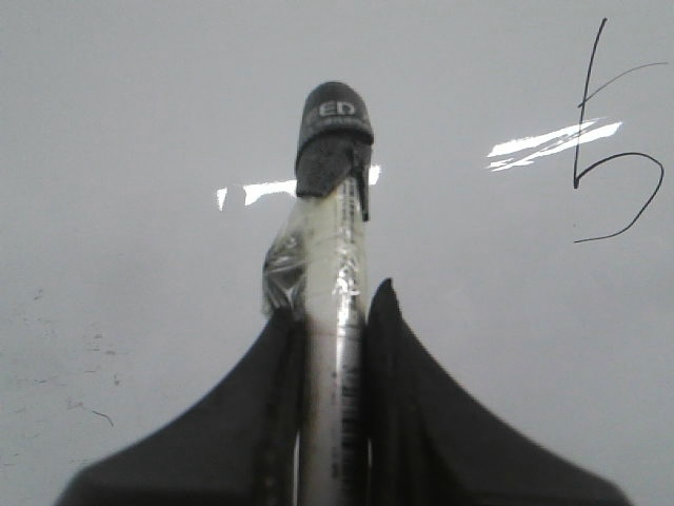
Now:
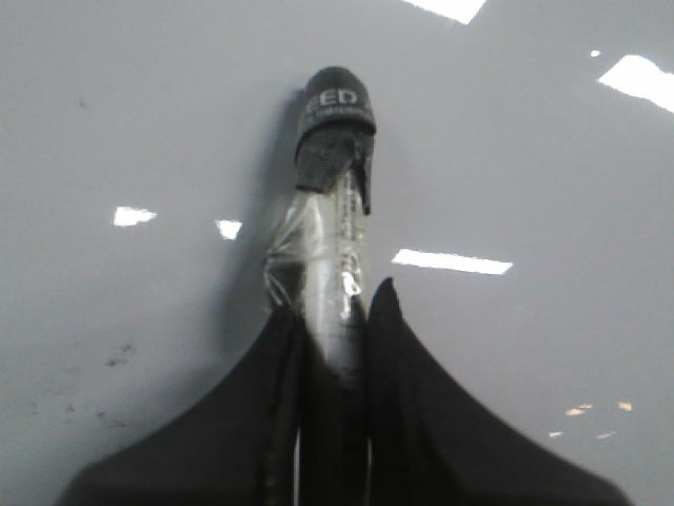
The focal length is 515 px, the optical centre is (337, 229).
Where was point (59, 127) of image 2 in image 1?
out of view
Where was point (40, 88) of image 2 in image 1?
out of view
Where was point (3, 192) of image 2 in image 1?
out of view
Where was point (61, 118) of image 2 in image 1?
out of view
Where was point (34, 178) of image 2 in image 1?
out of view
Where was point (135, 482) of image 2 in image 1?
on the gripper
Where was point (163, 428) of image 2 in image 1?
on the gripper
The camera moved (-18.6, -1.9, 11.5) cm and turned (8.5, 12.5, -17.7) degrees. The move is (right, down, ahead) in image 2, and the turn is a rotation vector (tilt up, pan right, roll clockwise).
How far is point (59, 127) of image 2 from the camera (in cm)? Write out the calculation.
Same point in image 1: out of view, so can't triangulate
Depth by eye ≈ 12.5 cm
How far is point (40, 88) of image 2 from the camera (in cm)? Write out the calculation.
Same point in image 1: out of view, so can't triangulate
Depth by eye ≈ 12.4 cm
